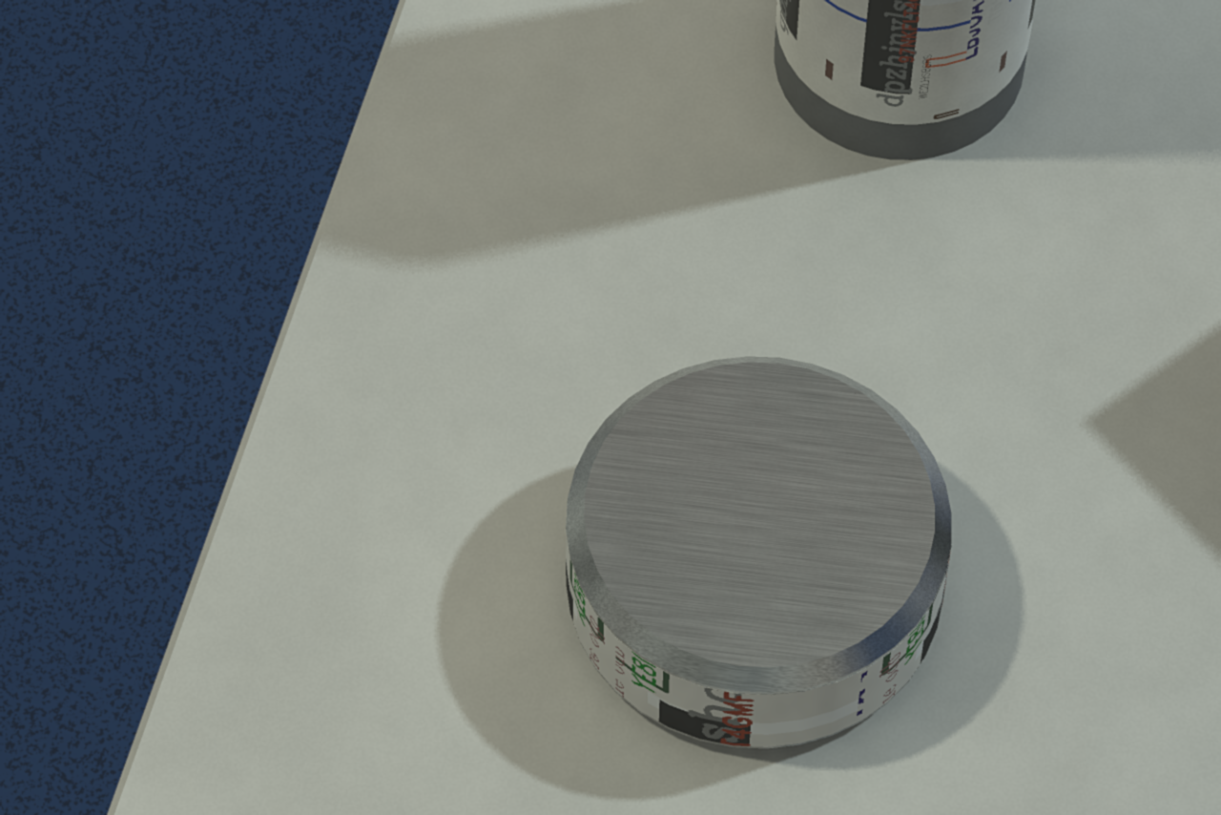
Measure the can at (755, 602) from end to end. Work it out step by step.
Real span ~ 8.8 cm
Endpoints: (750, 748), (765, 357)
Span in pixels = sqrt((765 - 750)**2 + (748 - 357)**2) = 391 px
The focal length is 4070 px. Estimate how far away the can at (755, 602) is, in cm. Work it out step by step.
Depth = focal length * real span / span in pixels = 4070 * 8.8 / 391 = 91.6 cm
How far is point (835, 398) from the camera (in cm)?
90.7
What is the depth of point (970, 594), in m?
0.922
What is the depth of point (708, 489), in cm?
89.5
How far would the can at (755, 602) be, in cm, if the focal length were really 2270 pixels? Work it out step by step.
Depth = focal length * real span / span in pixels = 2270 * 8.8 / 391 = 51.1 cm
